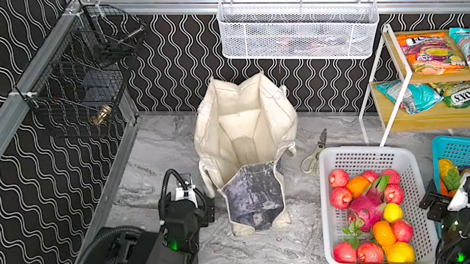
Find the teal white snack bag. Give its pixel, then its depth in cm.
(417, 97), 101.0 cm
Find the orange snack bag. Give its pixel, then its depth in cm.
(428, 54), 84.1 cm
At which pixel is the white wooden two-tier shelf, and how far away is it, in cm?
(448, 77), 83.8 cm
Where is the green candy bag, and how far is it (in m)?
(458, 95), 1.019 m
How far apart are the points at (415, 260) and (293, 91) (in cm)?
64.0
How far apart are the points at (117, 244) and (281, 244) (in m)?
0.472
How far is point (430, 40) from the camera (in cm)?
88.0
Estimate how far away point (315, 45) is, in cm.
91.2
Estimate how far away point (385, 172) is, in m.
1.017
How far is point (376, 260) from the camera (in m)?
0.856
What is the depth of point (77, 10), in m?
0.909
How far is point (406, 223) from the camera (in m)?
0.913
